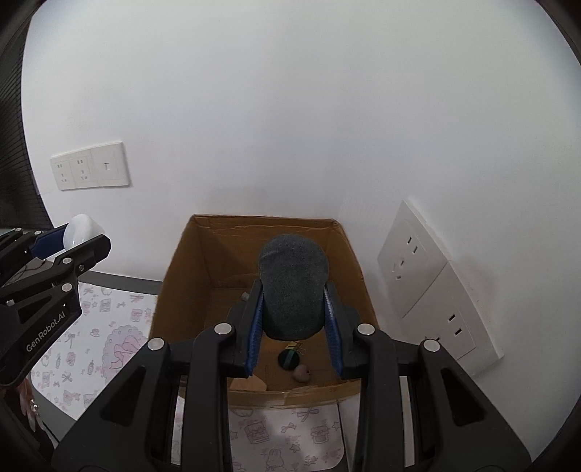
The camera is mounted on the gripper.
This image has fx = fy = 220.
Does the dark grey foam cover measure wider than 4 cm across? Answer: Nope
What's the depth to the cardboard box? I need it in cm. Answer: 45.4 cm
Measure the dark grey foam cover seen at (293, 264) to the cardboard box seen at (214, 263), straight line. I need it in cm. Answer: 39.1 cm
